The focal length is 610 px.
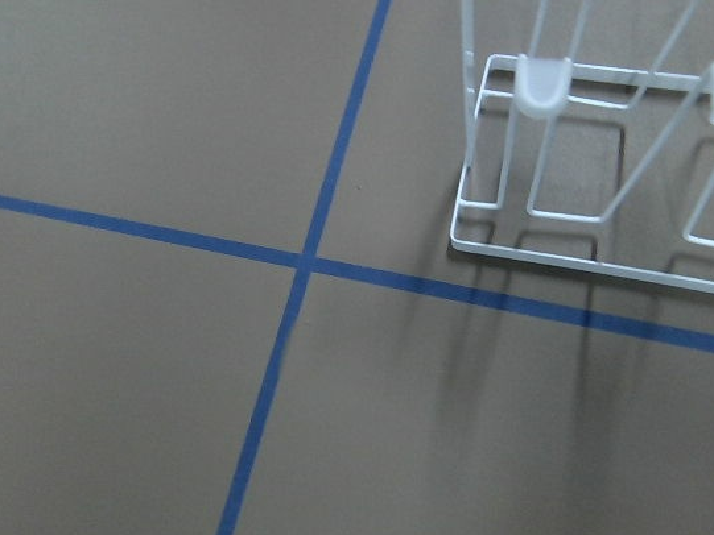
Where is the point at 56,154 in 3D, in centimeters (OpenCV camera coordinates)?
(-22.4, -8.4, 45.9)

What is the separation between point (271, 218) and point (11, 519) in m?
0.24

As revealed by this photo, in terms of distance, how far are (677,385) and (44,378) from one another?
0.39m

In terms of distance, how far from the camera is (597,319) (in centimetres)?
34.5

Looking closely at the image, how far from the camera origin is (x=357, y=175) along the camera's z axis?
404 millimetres

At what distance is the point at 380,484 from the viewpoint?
13.53 inches

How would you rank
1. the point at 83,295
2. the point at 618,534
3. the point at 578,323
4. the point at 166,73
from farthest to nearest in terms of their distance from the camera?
the point at 166,73 > the point at 83,295 > the point at 578,323 > the point at 618,534

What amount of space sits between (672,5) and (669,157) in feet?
0.37

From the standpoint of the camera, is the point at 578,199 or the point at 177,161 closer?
the point at 578,199

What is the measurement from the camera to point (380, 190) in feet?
1.30

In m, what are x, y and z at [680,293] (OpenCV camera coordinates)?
(0.183, 0.015, 0.340)

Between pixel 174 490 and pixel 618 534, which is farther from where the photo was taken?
pixel 174 490

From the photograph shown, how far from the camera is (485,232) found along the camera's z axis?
1.216ft

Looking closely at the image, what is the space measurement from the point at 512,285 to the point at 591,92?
0.14 meters

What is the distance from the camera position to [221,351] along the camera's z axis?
15.21 inches

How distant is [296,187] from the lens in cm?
41.1

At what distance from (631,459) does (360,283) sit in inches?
7.07

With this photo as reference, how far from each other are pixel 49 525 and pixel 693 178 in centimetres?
43.8

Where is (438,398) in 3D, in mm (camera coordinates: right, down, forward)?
(47, 75, 351)

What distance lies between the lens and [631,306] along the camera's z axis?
1.128 feet

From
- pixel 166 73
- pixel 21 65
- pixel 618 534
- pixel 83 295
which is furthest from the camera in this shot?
pixel 21 65

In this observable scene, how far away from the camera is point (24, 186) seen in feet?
1.50

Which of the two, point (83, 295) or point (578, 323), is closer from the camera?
point (578, 323)
